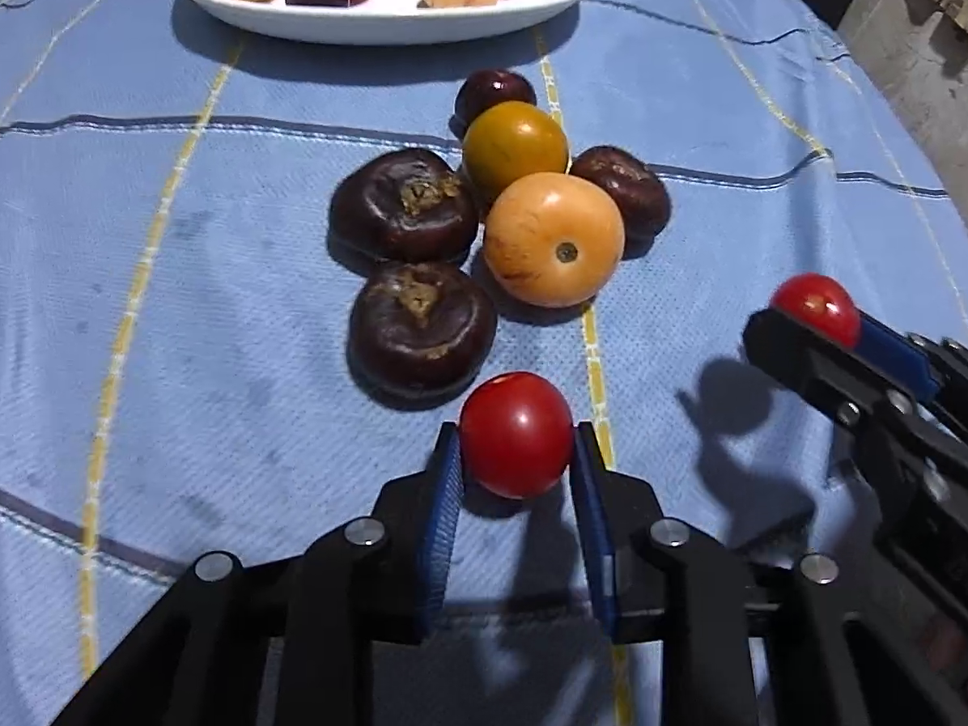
Question: Could you tell me the width of the large orange fruit at x=555, y=234? [mm] Just the number.
Answer: 43

Question: What depth would a depth sensor at the camera report for the large orange fruit at x=555, y=234? [mm] Just the number.
Answer: 143

